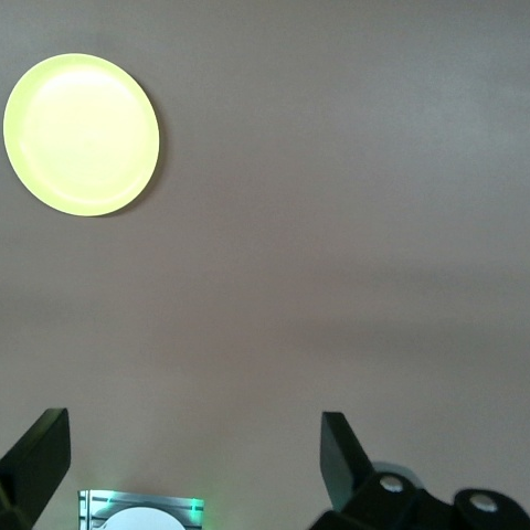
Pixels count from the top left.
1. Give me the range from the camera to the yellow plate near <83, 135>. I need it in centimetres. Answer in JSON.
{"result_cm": 51.4}
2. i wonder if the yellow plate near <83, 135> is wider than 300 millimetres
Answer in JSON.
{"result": false}
